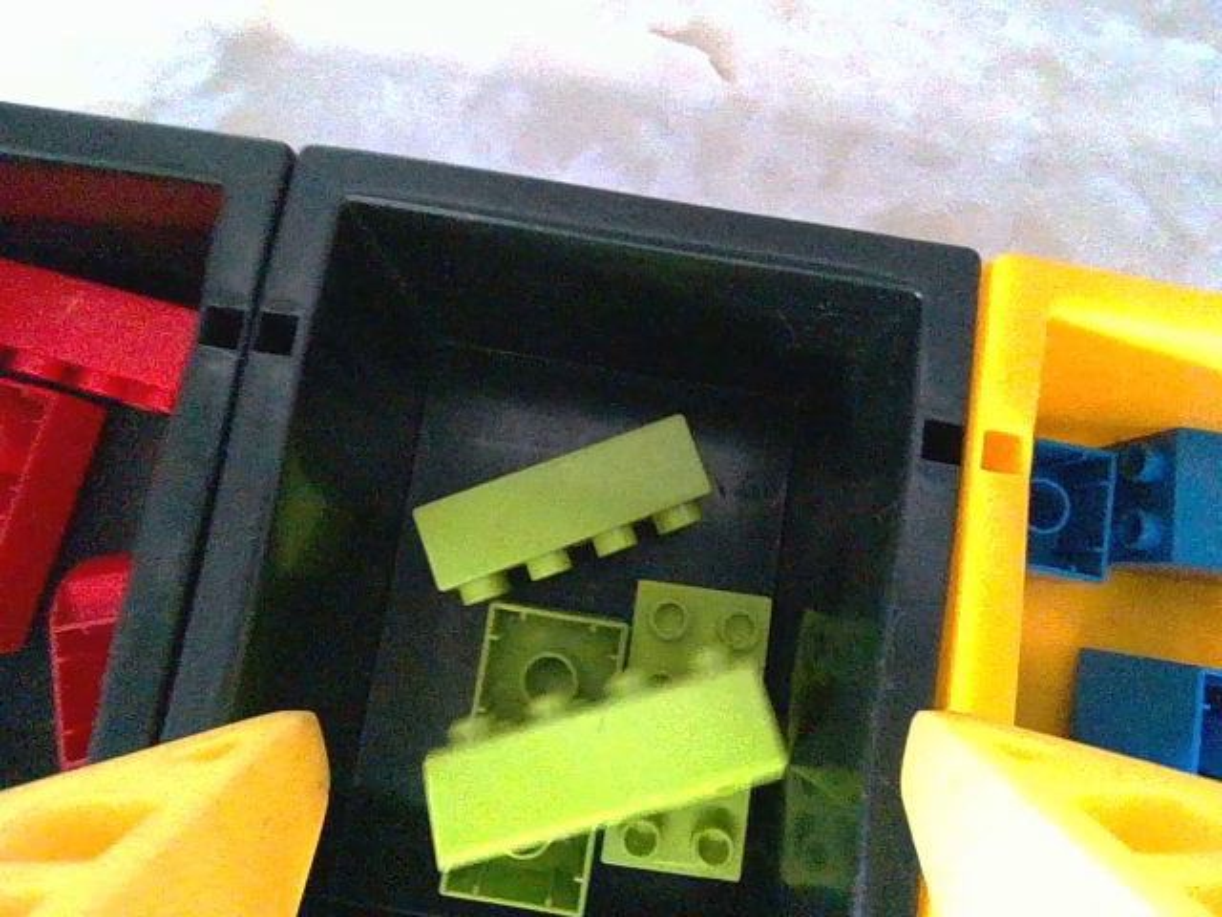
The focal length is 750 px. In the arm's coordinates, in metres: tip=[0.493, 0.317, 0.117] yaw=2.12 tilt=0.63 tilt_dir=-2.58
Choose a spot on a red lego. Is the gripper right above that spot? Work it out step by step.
Red lego: pixel (73, 333)
Spot straight below the gripper: (615, 698)
Gap right in the picture ≈ -0.123 m
Gap up in the picture ≈ 0.078 m
Picture right, in the arm's axes = (cos(yaw), sin(yaw)) = (cos(2.12), sin(2.12)) = (-0.522, 0.853)
Picture up, in the arm's axes = (-sin(yaw), cos(yaw)) = (-0.853, -0.522)
Move = gap right * picture right + gap up * picture up = -0.123 * (-0.522, 0.853) + 0.078 * (-0.853, -0.522) = (-0.002, -0.146) m
Target = tip + move = (0.493, 0.317) + (-0.002, -0.146) = (0.491, 0.171) m
Length of the move = sqrt((-0.002)^2 + (-0.146)^2) = 0.146 m
Lined up (within 0.02 m)? 0.146 >= 0.02, so no
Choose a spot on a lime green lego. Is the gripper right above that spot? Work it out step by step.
Lime green lego: pixel (587, 495)
Spot straight below the gripper: (615, 698)
Gap right in the picture ≈ -0.005 m
Gap up in the picture ≈ 0.041 m
Picture right, in the arm's axes = (cos(yaw), sin(yaw)) = (cos(2.12), sin(2.12)) = (-0.522, 0.853)
Picture up, in the arm's axes = (-sin(yaw), cos(yaw)) = (-0.853, -0.522)
Move = gap right * picture right + gap up * picture up = -0.005 * (-0.522, 0.853) + 0.041 * (-0.853, -0.522) = (-0.032, -0.026) m
Target = tip + move = (0.493, 0.317) + (-0.032, -0.026) = (0.461, 0.291) m
Length of the move = sqrt((-0.032)^2 + (-0.026)^2) = 0.041 m
Lined up (within 0.02 m)? 0.041 >= 0.02, so no
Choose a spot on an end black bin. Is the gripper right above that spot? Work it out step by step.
End black bin: pixel (464, 325)
Spot straight below the gripper: (615, 698)
Gap right in the picture ≈ -0.037 m
Gap up in the picture ≈ 0.085 m
Picture right, in the arm's axes = (cos(yaw), sin(yaw)) = (cos(2.12), sin(2.12)) = (-0.522, 0.853)
Picture up, in the arm's axes = (-sin(yaw), cos(yaw)) = (-0.853, -0.522)
Move = gap right * picture right + gap up * picture up = -0.037 * (-0.522, 0.853) + 0.085 * (-0.853, -0.522) = (-0.053, -0.076) m
Target = tip + move = (0.493, 0.317) + (-0.053, -0.076) = (0.440, 0.241) m
Length of the move = sqrt((-0.053)^2 + (-0.076)^2) = 0.093 m
Lined up (within 0.02 m)? 0.093 >= 0.02, so no
